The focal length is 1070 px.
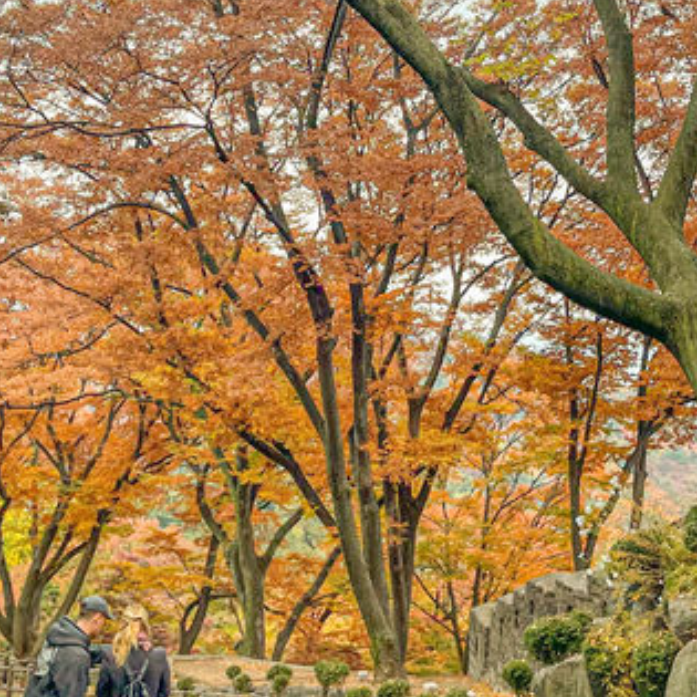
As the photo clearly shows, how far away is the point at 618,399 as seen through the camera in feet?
71.0

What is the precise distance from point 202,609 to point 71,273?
43.2ft

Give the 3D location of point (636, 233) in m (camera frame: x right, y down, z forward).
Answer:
(2.56, -1.03, 9.50)

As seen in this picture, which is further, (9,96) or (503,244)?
(503,244)

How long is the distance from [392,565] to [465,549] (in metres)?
7.62

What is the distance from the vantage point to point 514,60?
15698 millimetres

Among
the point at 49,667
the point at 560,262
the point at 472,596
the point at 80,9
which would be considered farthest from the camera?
the point at 472,596

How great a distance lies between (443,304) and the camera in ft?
64.3

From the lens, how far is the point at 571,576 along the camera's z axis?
1738 cm

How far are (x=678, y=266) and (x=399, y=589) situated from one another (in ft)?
38.3

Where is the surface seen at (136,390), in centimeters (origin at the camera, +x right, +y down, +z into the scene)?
(-435, 83, 2215)

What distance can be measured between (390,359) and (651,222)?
34.8 feet

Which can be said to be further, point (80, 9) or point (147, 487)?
point (147, 487)

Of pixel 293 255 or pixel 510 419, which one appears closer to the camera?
pixel 293 255

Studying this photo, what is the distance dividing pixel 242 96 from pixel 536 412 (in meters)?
8.86

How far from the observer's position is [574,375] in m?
19.9

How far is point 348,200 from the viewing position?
16.3m

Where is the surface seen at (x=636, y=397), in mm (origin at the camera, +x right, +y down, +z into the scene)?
(5371, 881, 20261)

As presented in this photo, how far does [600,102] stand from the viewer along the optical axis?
1718cm

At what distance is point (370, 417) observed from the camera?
18075mm

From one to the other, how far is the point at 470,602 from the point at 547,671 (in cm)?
2216

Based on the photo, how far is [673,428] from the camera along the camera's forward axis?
70.5 feet

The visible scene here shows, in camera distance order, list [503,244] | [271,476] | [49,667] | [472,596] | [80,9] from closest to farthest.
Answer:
[49,667] → [80,9] → [503,244] → [271,476] → [472,596]
